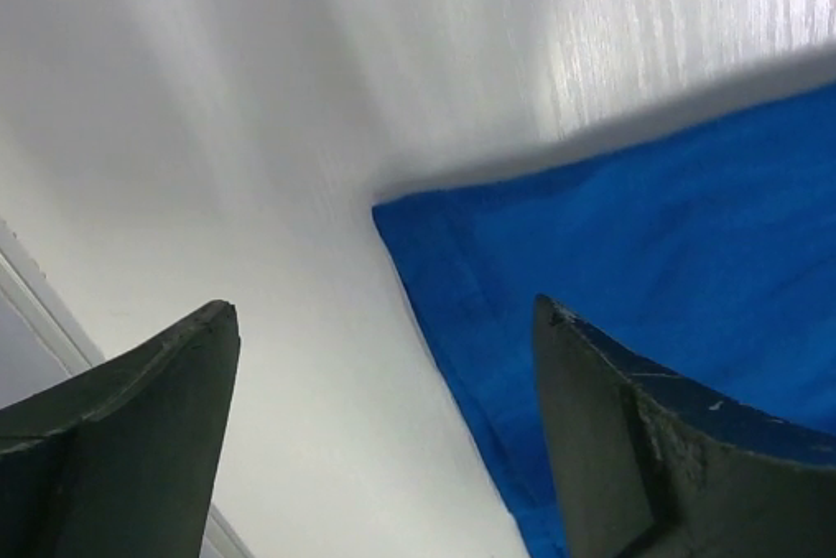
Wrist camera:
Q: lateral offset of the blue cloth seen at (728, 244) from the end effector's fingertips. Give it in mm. 93mm to the right
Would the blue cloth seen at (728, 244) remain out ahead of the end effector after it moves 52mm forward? no
